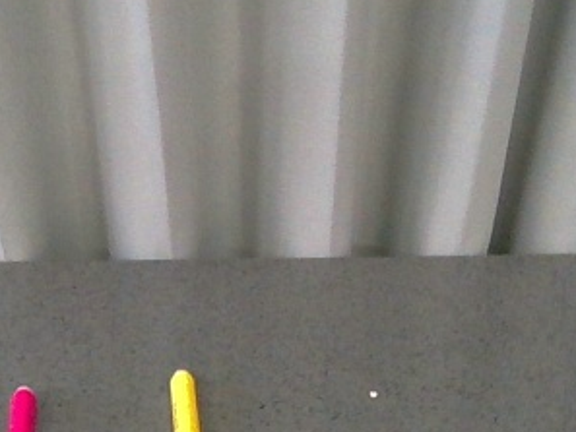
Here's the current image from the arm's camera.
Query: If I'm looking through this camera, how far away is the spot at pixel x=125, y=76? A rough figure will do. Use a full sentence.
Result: The distance between the lens and the spot at pixel x=125, y=76 is 587 mm.
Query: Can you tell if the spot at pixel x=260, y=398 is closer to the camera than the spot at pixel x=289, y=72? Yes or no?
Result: Yes
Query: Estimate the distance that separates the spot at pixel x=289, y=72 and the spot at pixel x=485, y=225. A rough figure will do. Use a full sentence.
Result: In the real scene, the spot at pixel x=289, y=72 and the spot at pixel x=485, y=225 are separated by 222 mm, point to point.
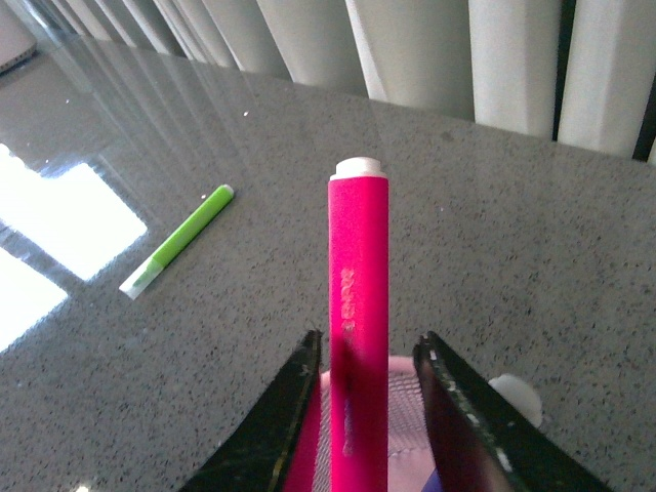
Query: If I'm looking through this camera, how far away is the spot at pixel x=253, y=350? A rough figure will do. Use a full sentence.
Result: The distance between the lens and the spot at pixel x=253, y=350 is 271 mm.
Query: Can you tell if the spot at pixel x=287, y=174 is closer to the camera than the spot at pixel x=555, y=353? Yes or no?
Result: No
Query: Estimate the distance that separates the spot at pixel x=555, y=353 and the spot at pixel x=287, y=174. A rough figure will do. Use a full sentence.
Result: In the real scene, the spot at pixel x=555, y=353 and the spot at pixel x=287, y=174 are separated by 263 mm, point to point.
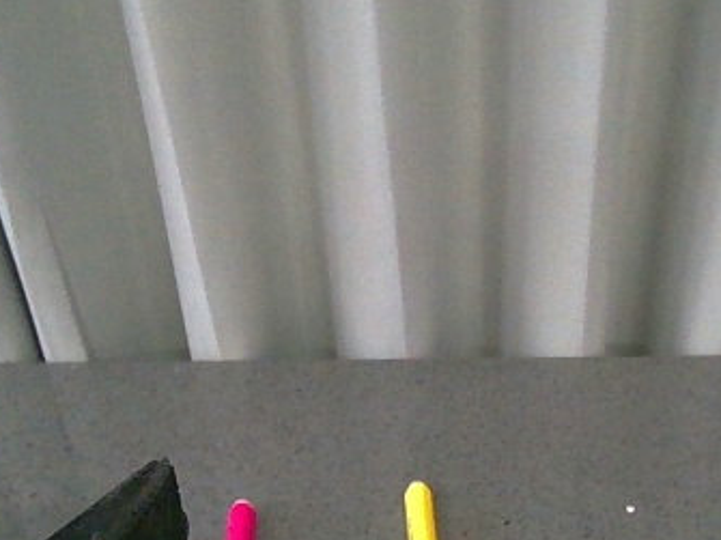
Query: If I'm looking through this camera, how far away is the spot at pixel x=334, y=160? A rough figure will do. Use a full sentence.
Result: The distance between the lens and the spot at pixel x=334, y=160 is 619 mm.
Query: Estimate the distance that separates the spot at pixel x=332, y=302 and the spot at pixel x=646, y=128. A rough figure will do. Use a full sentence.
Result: In the real scene, the spot at pixel x=332, y=302 and the spot at pixel x=646, y=128 are separated by 277 mm, point to point.
